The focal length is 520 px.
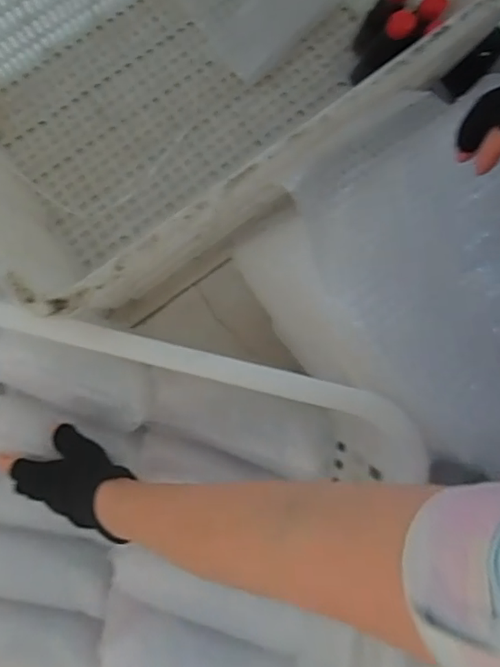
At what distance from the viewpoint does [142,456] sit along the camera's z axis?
1.906 ft

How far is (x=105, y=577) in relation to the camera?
639 mm

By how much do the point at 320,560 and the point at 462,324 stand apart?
208mm

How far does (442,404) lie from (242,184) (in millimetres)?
209

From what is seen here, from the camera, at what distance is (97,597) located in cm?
63.8

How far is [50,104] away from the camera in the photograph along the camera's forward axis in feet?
2.250

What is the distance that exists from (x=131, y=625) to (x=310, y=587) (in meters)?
0.326

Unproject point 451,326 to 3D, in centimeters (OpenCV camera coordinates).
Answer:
(14.4, -1.6, 43.8)

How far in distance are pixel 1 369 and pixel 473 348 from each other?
448 millimetres

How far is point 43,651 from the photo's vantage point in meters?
0.633

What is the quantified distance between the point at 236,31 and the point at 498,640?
74.3cm

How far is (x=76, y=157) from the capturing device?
2.225ft

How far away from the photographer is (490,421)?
427 mm

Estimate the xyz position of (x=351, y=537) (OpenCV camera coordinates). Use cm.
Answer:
(4.7, 10.0, 33.4)

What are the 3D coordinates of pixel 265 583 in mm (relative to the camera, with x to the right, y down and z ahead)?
(1, 130, 344)

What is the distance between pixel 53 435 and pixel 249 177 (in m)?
0.350

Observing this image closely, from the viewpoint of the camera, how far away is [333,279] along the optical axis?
41.7 cm

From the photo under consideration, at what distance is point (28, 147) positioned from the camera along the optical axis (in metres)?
0.677
